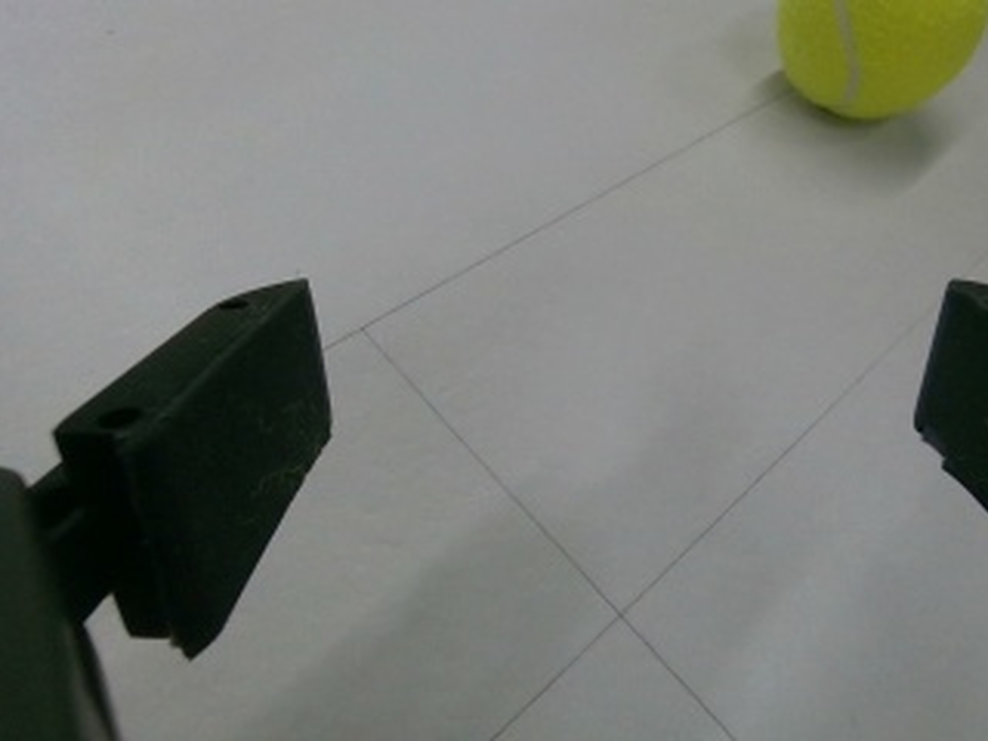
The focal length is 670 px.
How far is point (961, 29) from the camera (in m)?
0.20
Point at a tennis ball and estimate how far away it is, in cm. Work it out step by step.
Position in the image: (872, 54)
Opposite edges: (782, 60), (967, 60)
Apparent span = 967 - 782 = 185 px
Real span ≈ 5.7 cm
Depth = focal length * real span / apparent span = 670 * 5.7 / 185 = 20.6 cm
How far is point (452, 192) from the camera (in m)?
0.20
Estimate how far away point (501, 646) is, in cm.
12.5
